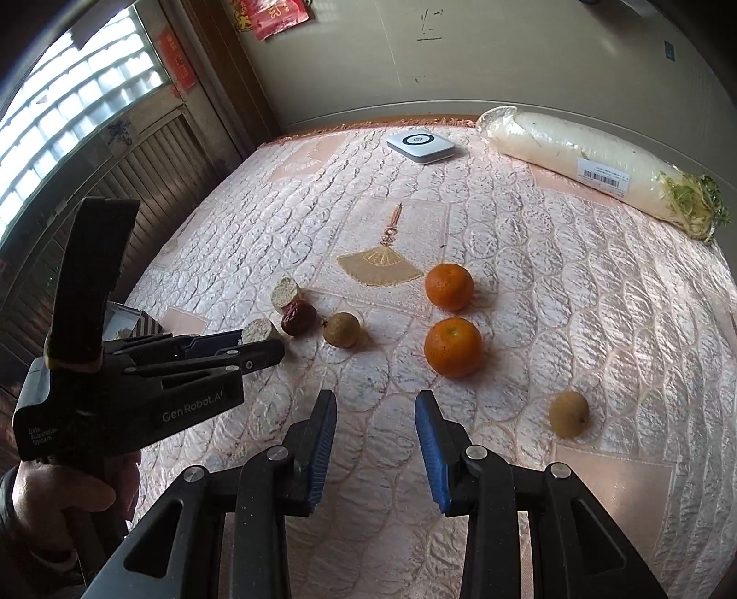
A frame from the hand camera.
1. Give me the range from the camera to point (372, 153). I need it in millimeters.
352
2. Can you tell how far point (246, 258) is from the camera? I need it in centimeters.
28.6
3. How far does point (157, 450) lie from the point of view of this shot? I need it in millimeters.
186
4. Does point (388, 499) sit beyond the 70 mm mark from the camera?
Yes
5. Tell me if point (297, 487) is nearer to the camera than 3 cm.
No
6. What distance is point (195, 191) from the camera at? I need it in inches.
21.1
